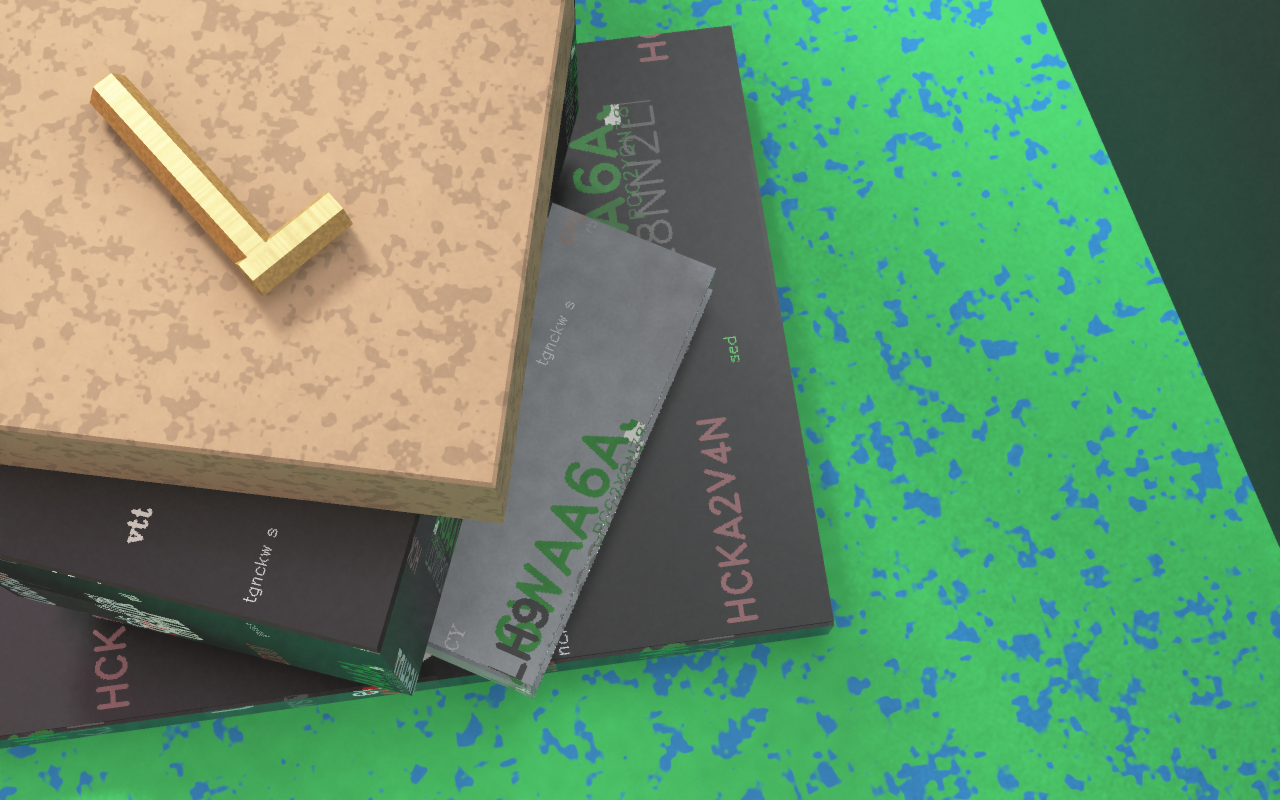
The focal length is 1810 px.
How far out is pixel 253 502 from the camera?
37.8 centimetres

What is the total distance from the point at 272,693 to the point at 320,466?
0.123m

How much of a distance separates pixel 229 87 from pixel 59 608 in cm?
15.8

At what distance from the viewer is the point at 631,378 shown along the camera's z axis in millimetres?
458

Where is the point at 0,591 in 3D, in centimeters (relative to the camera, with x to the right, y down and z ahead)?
(-16.2, 4.8, 45.7)

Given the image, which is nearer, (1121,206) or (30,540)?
(30,540)

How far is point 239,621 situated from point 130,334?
6.5cm

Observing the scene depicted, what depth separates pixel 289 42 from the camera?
37.3 cm

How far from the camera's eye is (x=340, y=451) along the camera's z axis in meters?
0.348

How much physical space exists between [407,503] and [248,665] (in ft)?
0.353

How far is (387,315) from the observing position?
356 millimetres

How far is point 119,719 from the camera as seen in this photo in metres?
0.449

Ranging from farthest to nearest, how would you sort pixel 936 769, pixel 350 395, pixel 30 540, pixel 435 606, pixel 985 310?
pixel 985 310 → pixel 936 769 → pixel 435 606 → pixel 30 540 → pixel 350 395

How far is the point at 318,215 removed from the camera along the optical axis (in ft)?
1.160

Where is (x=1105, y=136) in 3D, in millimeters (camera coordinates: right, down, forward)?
(132, -74, 511)

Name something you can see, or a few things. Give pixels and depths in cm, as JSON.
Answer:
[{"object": "hex key", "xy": [213, 195], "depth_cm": 35.4}]

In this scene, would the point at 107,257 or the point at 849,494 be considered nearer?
the point at 107,257

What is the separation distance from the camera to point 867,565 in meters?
0.478
